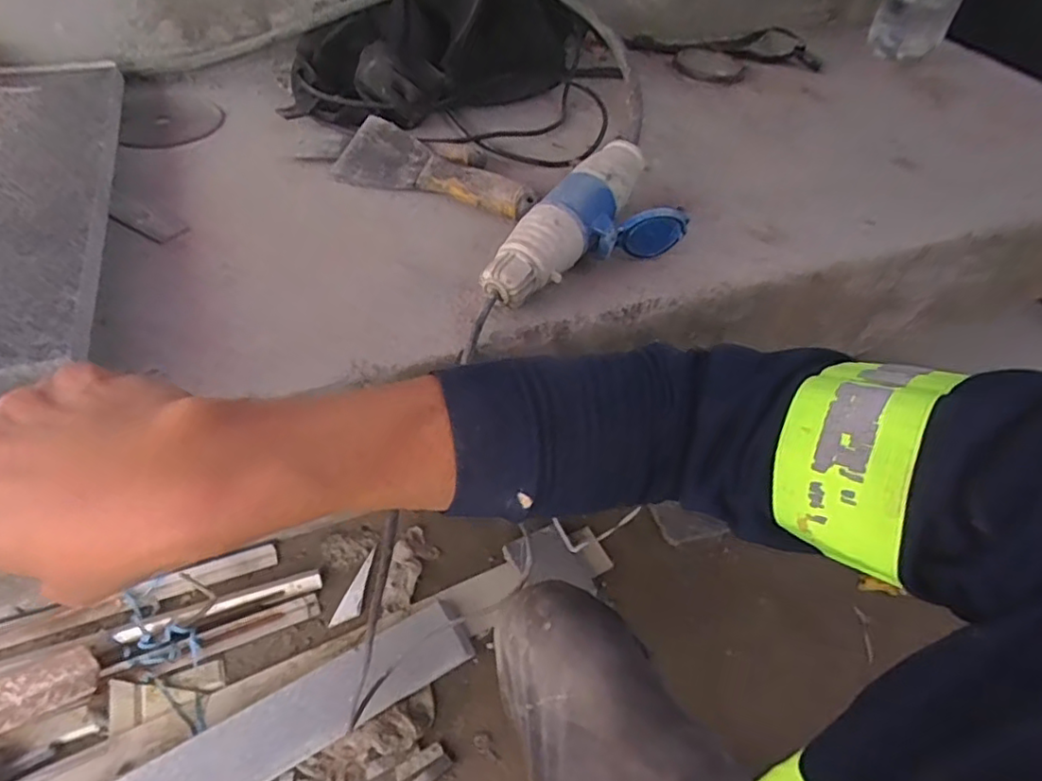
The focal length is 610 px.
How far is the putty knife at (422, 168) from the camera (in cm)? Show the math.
Edges: (346, 145), (531, 207)
Real span across the line of sight ≈ 16.2 cm
Span in the image = √((531 - 346)² + (207 - 145)²) = 195 px
Depth = focal length · real span / span in the image = 610 · 16.2 / 195 = 50.7 cm
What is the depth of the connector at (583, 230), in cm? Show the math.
Edges: (479, 284), (645, 167)
Real span across the line of sight ≈ 14.7 cm
Span in the image = √((645 - 479)² + (284 - 167)²) = 203 px
Depth = focal length · real span / span in the image = 610 · 14.7 / 203 = 44.2 cm
